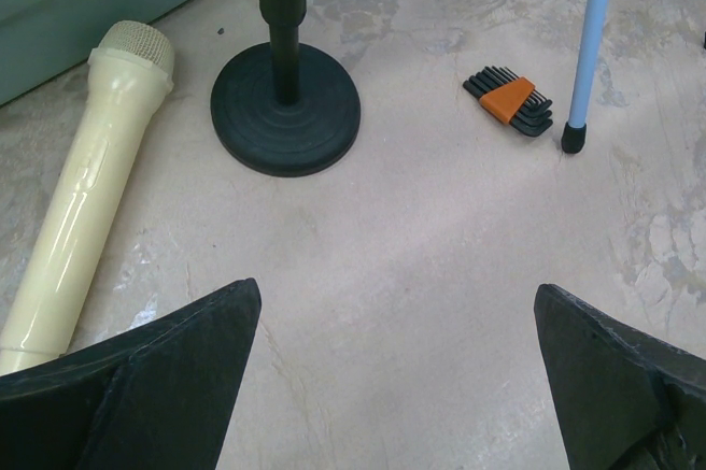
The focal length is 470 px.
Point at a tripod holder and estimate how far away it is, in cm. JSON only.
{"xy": [284, 98], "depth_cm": 32.8}
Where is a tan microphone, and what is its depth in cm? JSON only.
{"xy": [129, 82], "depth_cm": 29.4}
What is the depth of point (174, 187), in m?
0.32
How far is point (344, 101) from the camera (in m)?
0.35
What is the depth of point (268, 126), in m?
0.33
